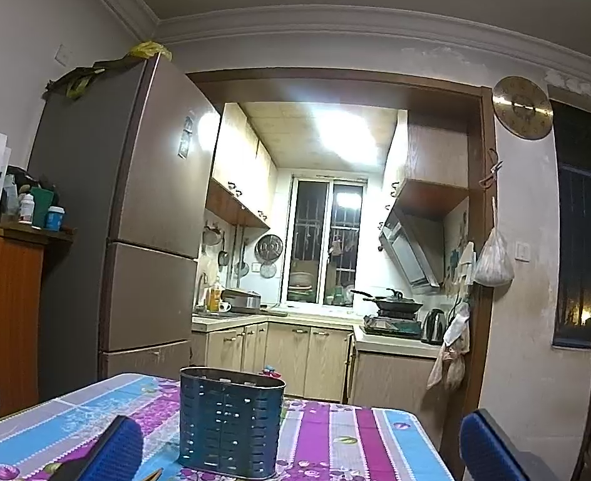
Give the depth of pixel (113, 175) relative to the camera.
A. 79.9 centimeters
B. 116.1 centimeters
B
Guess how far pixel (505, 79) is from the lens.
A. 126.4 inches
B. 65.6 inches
B
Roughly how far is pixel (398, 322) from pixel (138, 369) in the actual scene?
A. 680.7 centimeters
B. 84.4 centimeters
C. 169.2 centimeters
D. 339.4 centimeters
C
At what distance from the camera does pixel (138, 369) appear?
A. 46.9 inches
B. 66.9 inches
A
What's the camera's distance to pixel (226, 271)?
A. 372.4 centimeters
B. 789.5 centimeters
A
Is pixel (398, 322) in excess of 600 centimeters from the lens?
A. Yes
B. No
B
